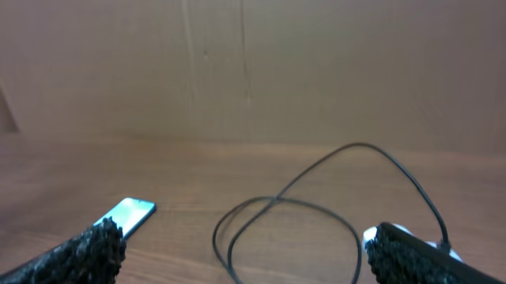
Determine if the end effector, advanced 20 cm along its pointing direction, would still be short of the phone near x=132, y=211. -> Yep
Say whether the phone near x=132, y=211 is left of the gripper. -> Yep
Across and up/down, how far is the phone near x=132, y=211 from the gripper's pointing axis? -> Left: 20.8 cm, down: 22.6 cm
